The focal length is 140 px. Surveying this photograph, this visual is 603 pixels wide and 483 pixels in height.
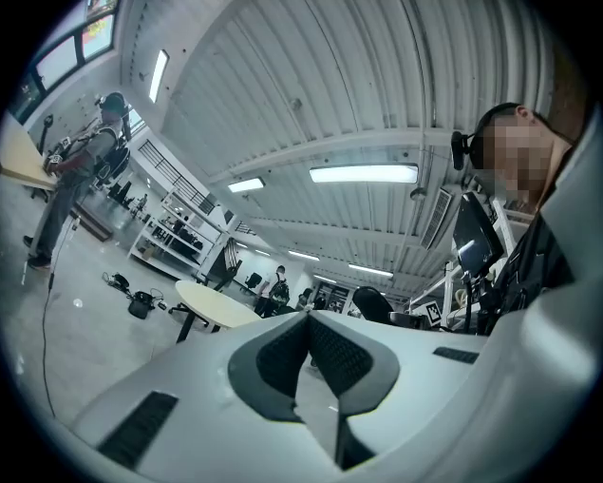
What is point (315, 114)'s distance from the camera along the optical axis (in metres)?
1.283

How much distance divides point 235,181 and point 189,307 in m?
3.018

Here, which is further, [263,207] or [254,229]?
[254,229]

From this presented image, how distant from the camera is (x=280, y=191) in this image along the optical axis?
2895 millimetres

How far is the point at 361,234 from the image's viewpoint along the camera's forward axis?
2843mm

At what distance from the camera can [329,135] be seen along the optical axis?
145.8 centimetres

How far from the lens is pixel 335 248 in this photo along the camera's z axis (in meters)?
4.267

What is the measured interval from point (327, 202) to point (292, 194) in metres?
0.725

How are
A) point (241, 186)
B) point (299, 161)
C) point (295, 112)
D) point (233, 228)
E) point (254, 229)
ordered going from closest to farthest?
1. point (295, 112)
2. point (299, 161)
3. point (241, 186)
4. point (233, 228)
5. point (254, 229)

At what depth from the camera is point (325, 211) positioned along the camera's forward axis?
113.22 inches

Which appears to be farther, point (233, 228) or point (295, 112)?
point (233, 228)

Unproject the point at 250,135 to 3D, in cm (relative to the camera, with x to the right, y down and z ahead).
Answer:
(-79.7, -163.4, 185.5)

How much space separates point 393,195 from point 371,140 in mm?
972

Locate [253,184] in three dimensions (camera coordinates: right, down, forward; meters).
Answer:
(-0.863, -1.006, 2.392)

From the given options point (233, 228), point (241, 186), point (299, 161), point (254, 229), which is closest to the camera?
point (299, 161)

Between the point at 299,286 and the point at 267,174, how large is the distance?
15.391 feet

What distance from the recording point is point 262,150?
2060 mm

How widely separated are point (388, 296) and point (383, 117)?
5943 millimetres

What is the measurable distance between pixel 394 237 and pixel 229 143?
11.595 feet

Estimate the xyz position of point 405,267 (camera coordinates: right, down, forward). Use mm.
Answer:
(2859, 731, 3436)

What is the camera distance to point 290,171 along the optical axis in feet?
7.489

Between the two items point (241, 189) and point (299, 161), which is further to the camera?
point (241, 189)

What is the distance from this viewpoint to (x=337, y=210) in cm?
267.8
